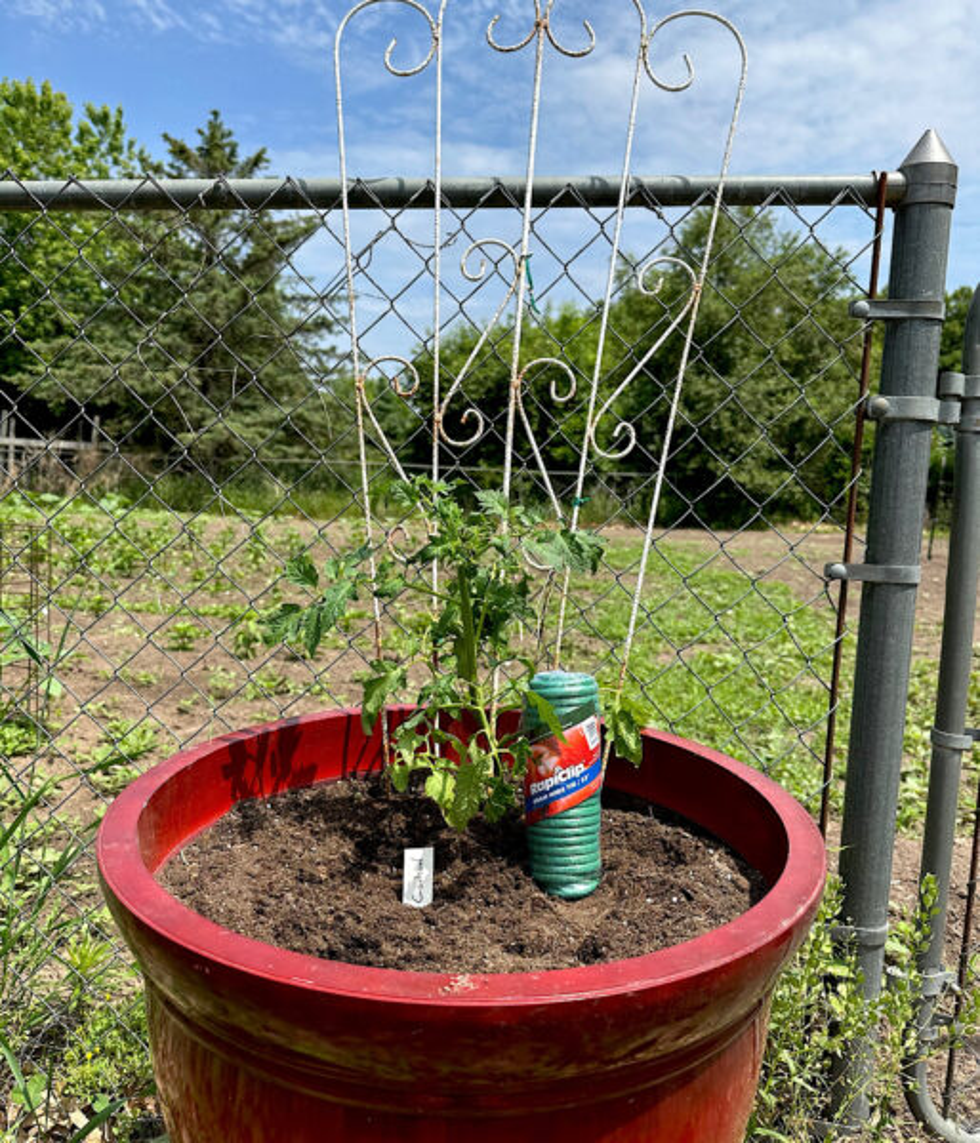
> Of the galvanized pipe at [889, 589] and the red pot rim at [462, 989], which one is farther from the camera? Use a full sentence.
Of the red pot rim at [462, 989] and the galvanized pipe at [889, 589], the more remote from the camera is the galvanized pipe.
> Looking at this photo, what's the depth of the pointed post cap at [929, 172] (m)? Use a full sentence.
Along the camera's viewing axis, the pointed post cap at [929, 172] is 1.33 m out.
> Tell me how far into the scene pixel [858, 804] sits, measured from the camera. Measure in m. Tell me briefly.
The depth of pixel [858, 804] is 1.42 m.
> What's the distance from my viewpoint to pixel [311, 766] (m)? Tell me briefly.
Looking through the camera, pixel [311, 766] is about 1.36 m away.
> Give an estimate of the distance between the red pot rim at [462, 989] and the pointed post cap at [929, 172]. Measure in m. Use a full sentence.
The pointed post cap at [929, 172] lies at a distance from the red pot rim at [462, 989] of about 0.92 m.
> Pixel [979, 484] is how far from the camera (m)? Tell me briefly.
Pixel [979, 484] appears at a camera distance of 1.37 m.
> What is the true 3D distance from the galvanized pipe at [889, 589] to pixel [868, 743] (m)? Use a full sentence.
The segment joining the galvanized pipe at [889, 589] and pixel [868, 743] has a length of 0.16 m.
